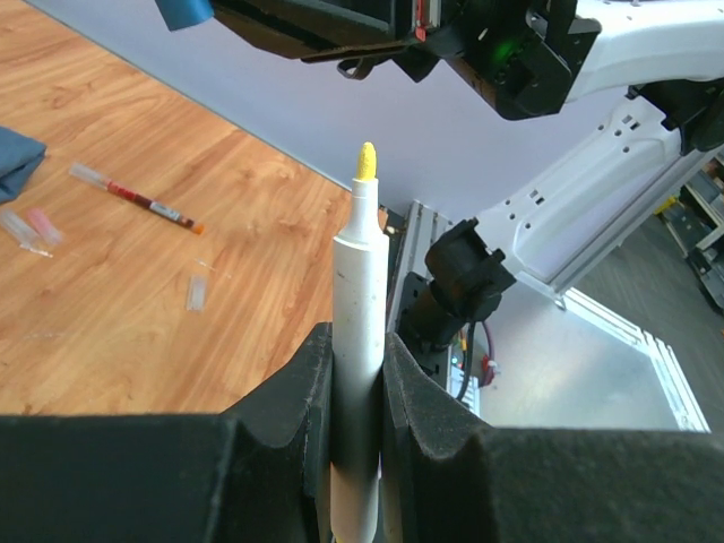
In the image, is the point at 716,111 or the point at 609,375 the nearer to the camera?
the point at 716,111

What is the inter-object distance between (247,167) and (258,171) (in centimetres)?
1.6

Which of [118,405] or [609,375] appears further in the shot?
[609,375]

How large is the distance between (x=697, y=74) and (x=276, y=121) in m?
0.596

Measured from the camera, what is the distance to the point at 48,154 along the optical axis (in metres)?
0.502

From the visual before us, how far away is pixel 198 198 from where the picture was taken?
57.1 centimetres

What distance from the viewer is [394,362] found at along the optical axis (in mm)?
109

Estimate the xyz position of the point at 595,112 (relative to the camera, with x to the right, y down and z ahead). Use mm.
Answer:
(340, -232, 710)

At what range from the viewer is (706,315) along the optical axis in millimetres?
3910

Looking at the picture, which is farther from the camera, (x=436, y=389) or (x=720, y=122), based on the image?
(x=720, y=122)

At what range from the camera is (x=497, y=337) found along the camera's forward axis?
2.216ft

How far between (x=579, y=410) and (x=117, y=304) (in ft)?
1.896

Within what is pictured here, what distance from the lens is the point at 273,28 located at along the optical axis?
0.155 meters

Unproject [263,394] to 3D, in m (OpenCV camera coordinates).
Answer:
(-0.018, 0.023, 0.090)

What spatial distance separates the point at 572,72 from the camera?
30.4 cm

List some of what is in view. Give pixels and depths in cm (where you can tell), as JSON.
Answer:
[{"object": "white pen", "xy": [359, 283], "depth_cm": 10.5}, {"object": "blue cap", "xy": [181, 10]}]

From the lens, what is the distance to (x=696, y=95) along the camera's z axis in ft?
1.349

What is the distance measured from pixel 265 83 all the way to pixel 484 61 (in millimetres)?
573
